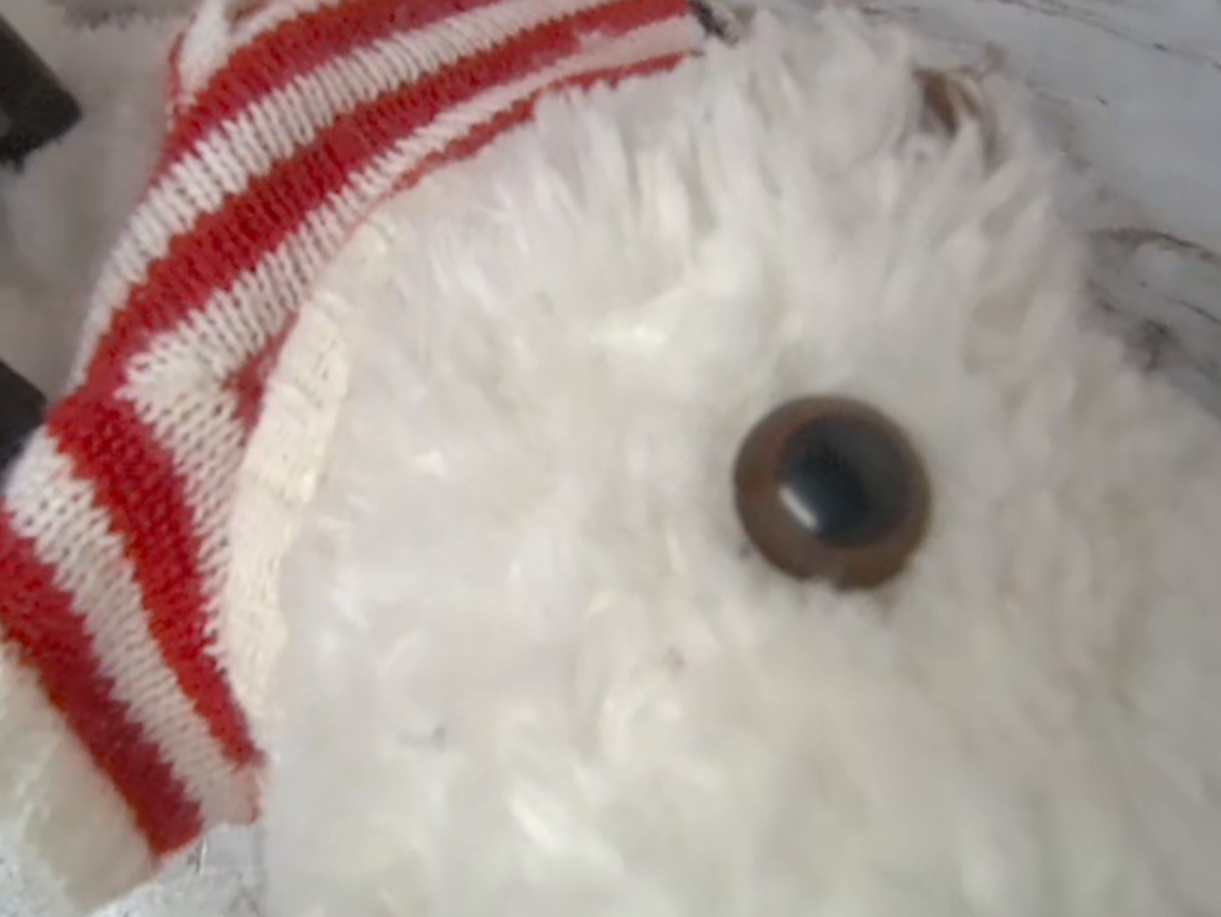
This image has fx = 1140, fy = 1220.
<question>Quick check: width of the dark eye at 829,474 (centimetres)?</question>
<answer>Around 1.5 centimetres.</answer>
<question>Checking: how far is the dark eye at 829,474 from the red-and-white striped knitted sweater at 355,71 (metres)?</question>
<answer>Around 0.075 metres.</answer>
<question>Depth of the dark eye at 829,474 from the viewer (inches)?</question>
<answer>Around 3.5 inches.</answer>
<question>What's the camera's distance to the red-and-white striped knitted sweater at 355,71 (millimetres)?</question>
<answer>Around 132 millimetres.</answer>
